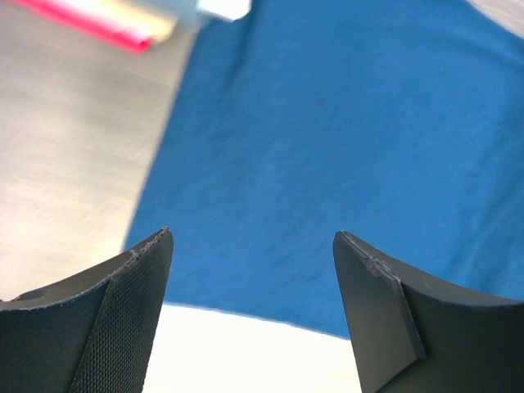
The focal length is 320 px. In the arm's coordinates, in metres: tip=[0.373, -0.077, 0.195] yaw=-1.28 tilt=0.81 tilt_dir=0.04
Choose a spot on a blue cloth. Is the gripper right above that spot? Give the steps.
Blue cloth: pixel (366, 118)
Where the gripper would land: (211, 198)
Gap right in the picture ≈ 0.172 m
Gap up in the picture ≈ 0.085 m
Picture right, in the arm's axes = (cos(yaw), sin(yaw)) = (cos(-1.28), sin(-1.28)) = (0.287, -0.958)
Picture up, in the arm's axes = (-sin(yaw), cos(yaw)) = (0.958, 0.287)
Move = gap right * picture right + gap up * picture up = 0.172 * (0.287, -0.958) + 0.085 * (0.958, 0.287) = (0.131, -0.140) m
Target = tip + move = (0.373, -0.077) + (0.131, -0.140) = (0.504, -0.217) m
Distance to move = sqrt(0.131^2 + (-0.140)^2) = 0.192 m
Lined up (within 0.02 m)? 0.192 >= 0.02, so no
